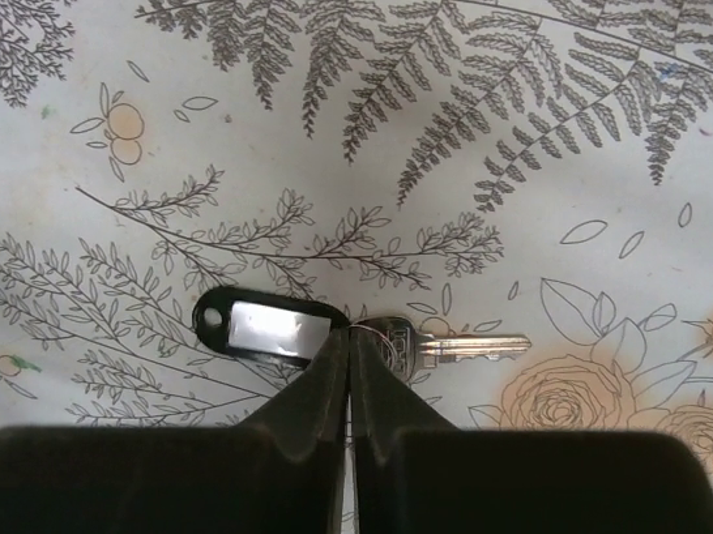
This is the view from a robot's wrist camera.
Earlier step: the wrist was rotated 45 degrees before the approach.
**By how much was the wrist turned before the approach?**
45 degrees

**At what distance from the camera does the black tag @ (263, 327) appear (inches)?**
6 inches

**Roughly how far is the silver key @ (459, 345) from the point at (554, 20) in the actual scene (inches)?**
4 inches

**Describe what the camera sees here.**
A silver key joined by a thin ring to a black tag with a white label lies on a pale surface printed with ferns, leafy sprigs and peach-coloured flowers. The dark gripper fingers reach in from the bottom of the view and overlap the area where the key and tag meet.

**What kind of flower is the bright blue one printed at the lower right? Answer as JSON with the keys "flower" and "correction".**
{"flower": "it looks like a rose", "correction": "the flower is tinted pale orange, not bright blue"}

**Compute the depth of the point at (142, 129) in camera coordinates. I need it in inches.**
6 inches

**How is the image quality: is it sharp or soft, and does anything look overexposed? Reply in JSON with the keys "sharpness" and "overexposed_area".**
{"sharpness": "slightly soft", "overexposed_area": "the label insert, which looks bright and blank"}

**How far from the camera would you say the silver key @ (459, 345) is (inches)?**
6 inches

